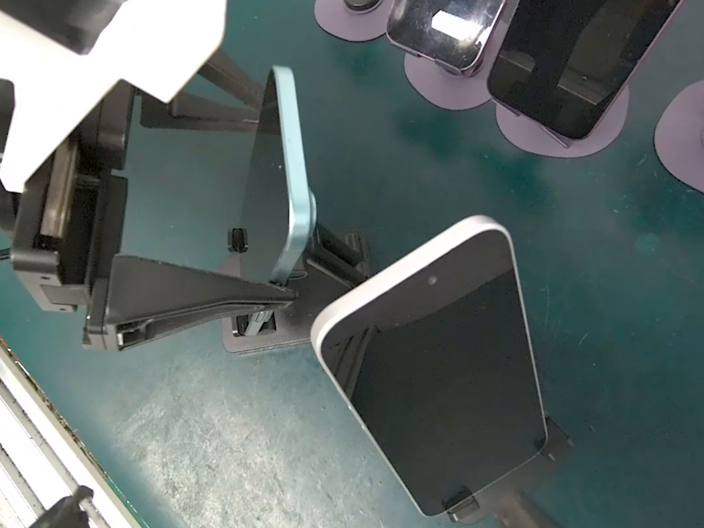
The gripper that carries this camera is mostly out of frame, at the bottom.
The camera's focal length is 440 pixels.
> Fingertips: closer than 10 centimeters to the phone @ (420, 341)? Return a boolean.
true
